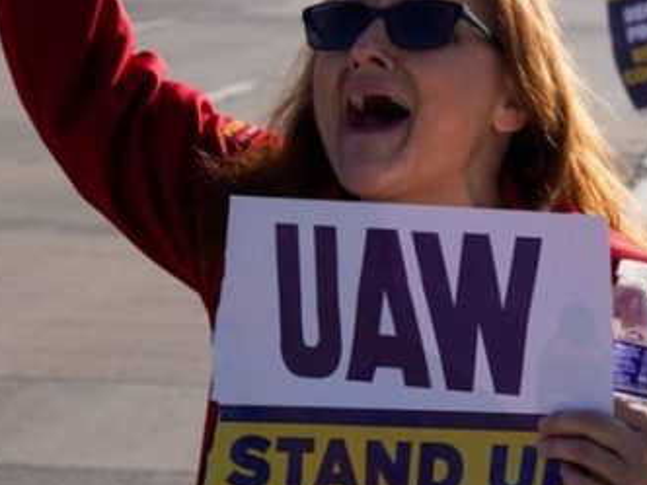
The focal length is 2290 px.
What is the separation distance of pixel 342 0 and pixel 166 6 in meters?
36.1

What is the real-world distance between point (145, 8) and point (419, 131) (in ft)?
116

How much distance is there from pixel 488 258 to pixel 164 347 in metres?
6.63

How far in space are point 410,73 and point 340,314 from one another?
12.0 inches

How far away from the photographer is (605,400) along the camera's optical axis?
93.6 inches

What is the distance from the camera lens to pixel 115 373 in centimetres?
857

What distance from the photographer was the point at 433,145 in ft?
8.73

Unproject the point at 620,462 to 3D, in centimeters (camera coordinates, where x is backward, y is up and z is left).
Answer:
(-233, -22, -30)

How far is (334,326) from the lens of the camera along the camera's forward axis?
257 centimetres

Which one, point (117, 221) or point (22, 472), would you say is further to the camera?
point (22, 472)

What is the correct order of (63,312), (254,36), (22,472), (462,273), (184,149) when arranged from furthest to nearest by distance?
(254,36) → (63,312) → (22,472) → (184,149) → (462,273)

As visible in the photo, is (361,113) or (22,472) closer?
(361,113)

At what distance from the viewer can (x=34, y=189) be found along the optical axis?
1376cm

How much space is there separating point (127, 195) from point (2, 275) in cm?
772

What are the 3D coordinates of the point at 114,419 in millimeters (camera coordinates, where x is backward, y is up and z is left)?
(-7748, -590, 695)

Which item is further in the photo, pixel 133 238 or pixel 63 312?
pixel 63 312

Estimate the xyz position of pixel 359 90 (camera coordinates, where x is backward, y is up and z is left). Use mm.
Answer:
(-2665, 177, -42)

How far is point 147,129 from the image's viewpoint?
3073mm

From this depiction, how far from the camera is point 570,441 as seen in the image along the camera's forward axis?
2362 millimetres

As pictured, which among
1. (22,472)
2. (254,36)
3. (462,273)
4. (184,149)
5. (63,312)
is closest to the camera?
(462,273)

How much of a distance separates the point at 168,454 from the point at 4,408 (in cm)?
87

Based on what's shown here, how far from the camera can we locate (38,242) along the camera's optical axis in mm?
11729

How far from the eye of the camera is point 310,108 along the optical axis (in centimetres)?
290
